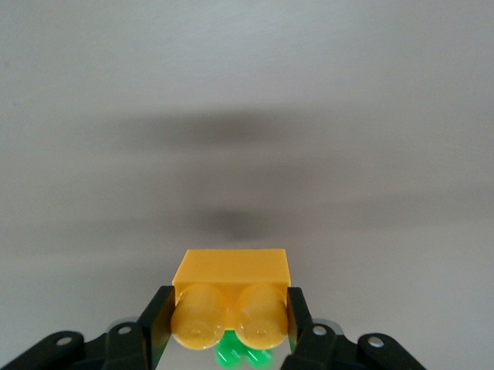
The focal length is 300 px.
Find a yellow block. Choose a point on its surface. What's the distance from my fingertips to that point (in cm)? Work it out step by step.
Where the fingertips would meet: at (230, 301), depth ≈ 16.4 cm
Yellow block: at (228, 289), depth ≈ 15.3 cm
Forward = object depth − fingertip depth = 15.3 − 16.4 = -1.1 cm
Right of the fingertips ≈ 0.0 cm
Down from the fingertips ≈ -1.0 cm
Distance = √(forward² + right² + down²) = √((-1.1)² + 0.0² + (-1.0)²) = 1.5 cm
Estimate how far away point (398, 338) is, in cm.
37.1
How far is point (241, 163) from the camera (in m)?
0.277
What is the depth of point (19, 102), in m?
0.247
